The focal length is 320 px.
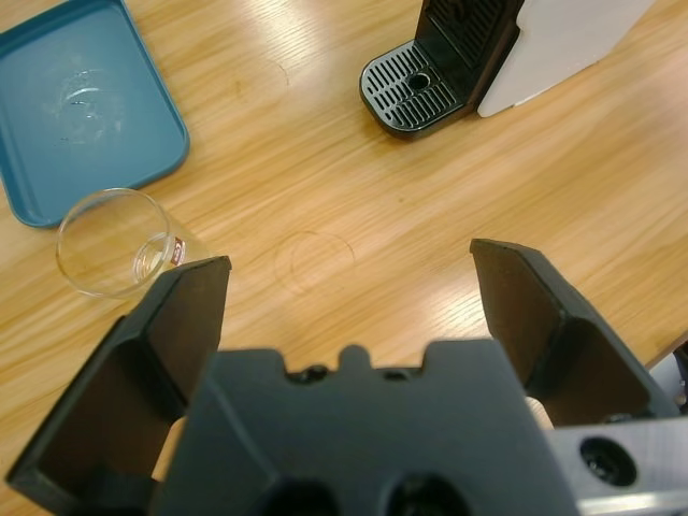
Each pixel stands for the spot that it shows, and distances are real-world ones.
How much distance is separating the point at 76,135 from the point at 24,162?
5.6cm

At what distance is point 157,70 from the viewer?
0.31 meters

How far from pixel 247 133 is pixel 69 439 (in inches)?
12.31

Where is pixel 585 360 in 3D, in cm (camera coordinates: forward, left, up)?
(7.4, -5.4, -1.9)

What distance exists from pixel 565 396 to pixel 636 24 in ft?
1.68

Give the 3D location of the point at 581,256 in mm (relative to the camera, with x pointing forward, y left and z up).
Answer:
(300, -217, 21)

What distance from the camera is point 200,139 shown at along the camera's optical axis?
1.017 feet

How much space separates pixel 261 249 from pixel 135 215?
4.78 inches

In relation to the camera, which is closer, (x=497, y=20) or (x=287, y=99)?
(x=497, y=20)

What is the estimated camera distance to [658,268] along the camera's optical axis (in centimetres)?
30.0

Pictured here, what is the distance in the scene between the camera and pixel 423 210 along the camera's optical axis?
0.30 meters

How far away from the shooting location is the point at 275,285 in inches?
11.31

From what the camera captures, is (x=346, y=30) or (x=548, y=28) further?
(x=346, y=30)

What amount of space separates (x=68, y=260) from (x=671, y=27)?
66.4 cm

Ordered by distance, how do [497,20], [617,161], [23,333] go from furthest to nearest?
[617,161]
[23,333]
[497,20]

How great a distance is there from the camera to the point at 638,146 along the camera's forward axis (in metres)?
0.32

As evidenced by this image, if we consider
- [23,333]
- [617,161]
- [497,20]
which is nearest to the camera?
[497,20]

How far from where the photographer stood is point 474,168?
31.3cm

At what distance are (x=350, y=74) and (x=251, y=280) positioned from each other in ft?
0.77

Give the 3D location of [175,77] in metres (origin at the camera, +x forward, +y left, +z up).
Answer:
(0.321, 0.178, 0.204)

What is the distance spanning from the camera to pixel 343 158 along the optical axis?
311 mm

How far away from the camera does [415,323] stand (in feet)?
0.93
